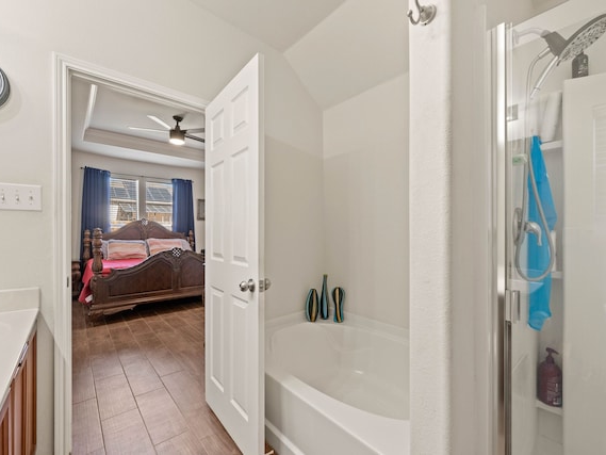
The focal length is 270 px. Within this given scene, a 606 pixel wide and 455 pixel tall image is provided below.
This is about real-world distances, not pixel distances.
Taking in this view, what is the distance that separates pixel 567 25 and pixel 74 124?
509 cm

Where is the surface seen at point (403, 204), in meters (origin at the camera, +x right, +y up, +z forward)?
(0.71, 0.17, 1.92)

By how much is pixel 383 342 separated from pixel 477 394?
1.18 m

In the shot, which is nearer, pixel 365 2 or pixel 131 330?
pixel 365 2

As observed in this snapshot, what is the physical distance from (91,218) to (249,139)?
5243 millimetres

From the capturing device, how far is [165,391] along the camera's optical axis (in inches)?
83.6

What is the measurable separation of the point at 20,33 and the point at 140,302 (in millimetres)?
3390

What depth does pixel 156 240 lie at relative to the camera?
5541 mm

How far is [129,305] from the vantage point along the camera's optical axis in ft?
12.5

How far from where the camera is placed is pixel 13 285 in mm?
1320

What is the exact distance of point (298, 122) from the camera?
236cm

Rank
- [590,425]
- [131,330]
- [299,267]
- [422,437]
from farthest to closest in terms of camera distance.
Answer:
1. [131,330]
2. [299,267]
3. [590,425]
4. [422,437]

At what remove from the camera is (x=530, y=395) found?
107 centimetres

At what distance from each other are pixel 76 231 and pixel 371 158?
5.52 metres

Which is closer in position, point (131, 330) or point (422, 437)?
point (422, 437)

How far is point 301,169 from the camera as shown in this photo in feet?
7.78

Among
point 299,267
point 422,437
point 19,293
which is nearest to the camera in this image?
point 422,437

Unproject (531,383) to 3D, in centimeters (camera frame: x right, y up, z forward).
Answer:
(92, -63, 108)

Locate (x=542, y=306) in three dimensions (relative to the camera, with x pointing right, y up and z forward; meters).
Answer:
(0.97, -0.32, 1.08)

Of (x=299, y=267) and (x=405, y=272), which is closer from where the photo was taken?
(x=405, y=272)

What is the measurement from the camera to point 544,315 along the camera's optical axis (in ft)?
3.60

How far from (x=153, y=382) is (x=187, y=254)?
2430mm

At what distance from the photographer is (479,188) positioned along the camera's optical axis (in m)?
0.81
